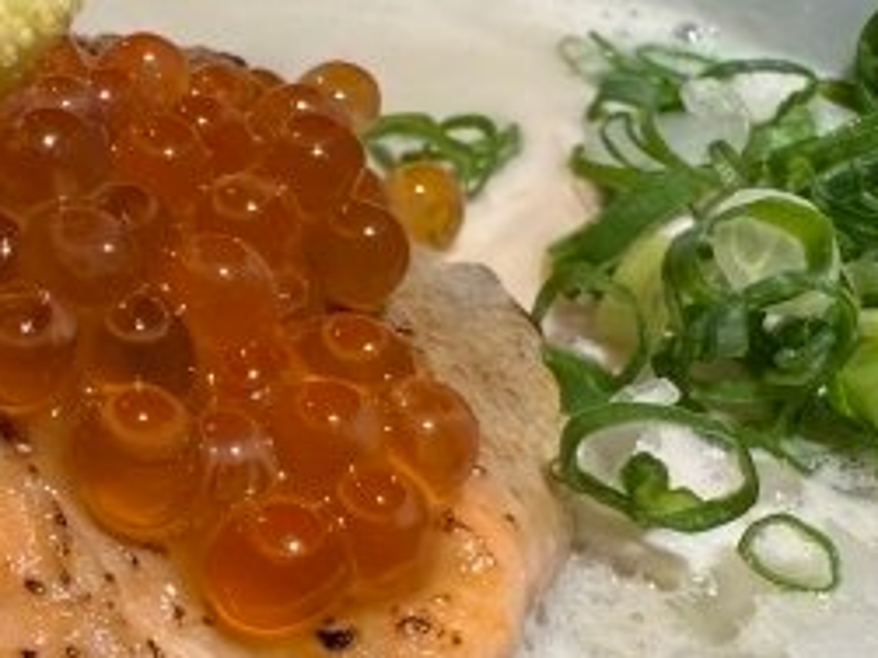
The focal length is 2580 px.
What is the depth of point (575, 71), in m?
0.190
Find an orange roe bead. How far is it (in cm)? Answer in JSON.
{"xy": [134, 460], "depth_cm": 13.0}
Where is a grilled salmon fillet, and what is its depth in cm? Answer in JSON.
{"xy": [64, 645], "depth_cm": 13.0}
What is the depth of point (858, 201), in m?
0.160
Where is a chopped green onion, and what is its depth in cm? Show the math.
Location: (652, 470)
Opposite edges: (561, 439), (753, 495)
Size in the image = sqrt((753 - 561)**2 + (495 - 439)**2) = 200 px
True size ~ 1.1 cm
Distance from the camera = focal length * true size / size in the image = 2580 * 1.1 / 200 = 14.2 cm
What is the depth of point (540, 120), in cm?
18.5
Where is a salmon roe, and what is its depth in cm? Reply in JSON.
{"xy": [85, 341], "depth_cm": 13.4}
